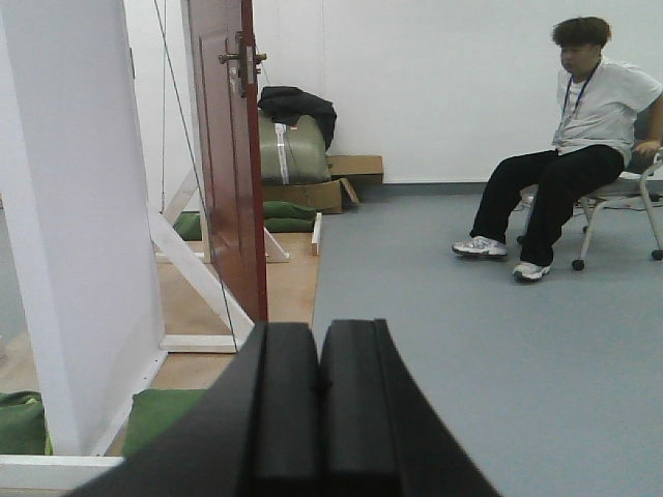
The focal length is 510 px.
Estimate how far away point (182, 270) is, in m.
1.869
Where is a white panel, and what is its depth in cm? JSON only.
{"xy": [73, 207], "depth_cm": 130.9}
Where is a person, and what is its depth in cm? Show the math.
Location: (591, 115)
Endpoints: (516, 280), (618, 63)
Size in pixels = √((618 − 516)² + (280 − 63)²) = 240 px
Actual size ≈ 114.1 cm
Depth = focal length × actual size / size in pixels = 510 × 114.1 / 240 = 242.5 cm
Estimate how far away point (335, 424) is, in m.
0.082
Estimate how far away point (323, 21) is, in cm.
393.4
